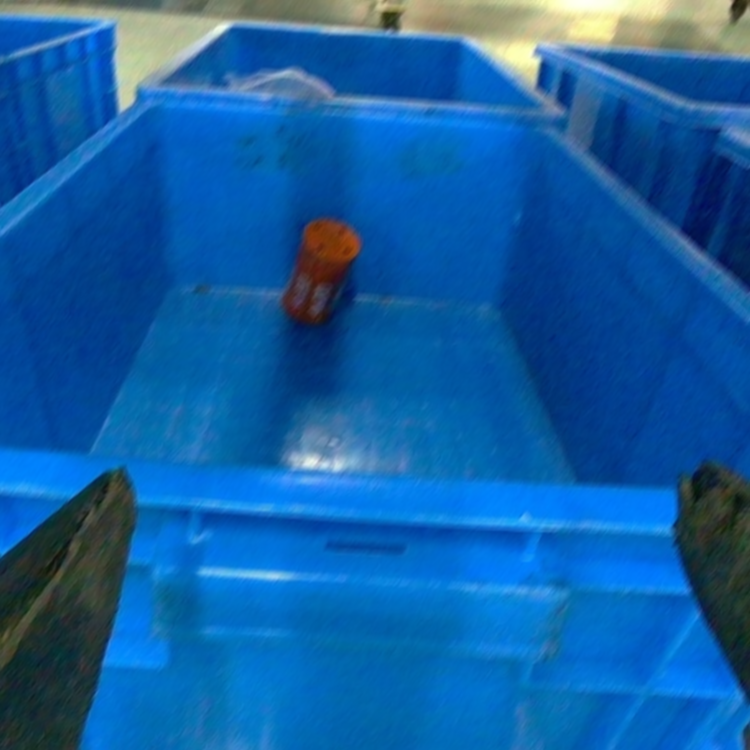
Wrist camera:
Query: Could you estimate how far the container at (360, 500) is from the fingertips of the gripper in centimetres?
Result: Approximately 5.5 centimetres.
